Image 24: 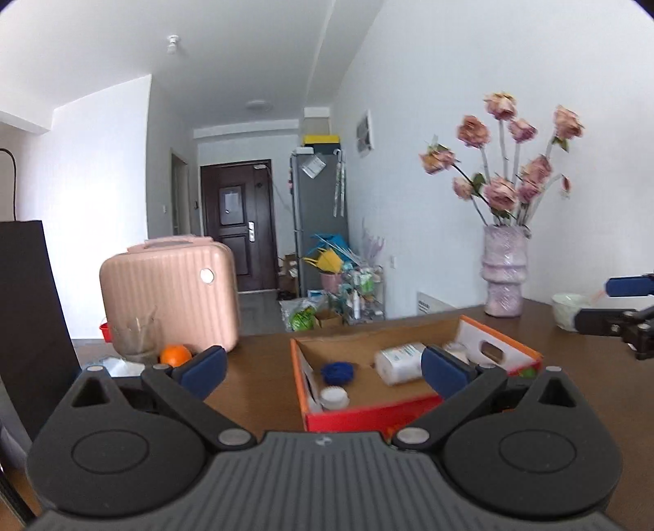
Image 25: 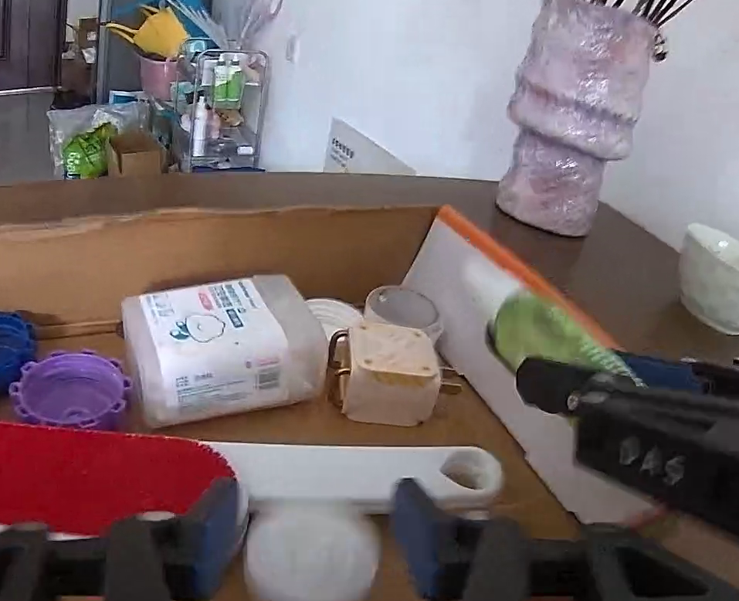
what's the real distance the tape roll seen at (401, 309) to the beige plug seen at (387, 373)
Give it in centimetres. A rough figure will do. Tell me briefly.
I'd say 7 cm.
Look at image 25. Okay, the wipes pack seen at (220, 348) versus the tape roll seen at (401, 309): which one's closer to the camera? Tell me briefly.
The wipes pack is the nearer one.
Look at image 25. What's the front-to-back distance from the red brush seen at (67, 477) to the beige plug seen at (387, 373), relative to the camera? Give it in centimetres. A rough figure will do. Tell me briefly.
Close to 8 cm.
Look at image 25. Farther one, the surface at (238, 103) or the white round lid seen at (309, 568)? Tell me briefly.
It would be the surface at (238, 103).
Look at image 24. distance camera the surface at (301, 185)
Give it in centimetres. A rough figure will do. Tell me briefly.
The depth is 310 cm.
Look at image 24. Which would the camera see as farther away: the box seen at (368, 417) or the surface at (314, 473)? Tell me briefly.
I'd go with the box seen at (368, 417).
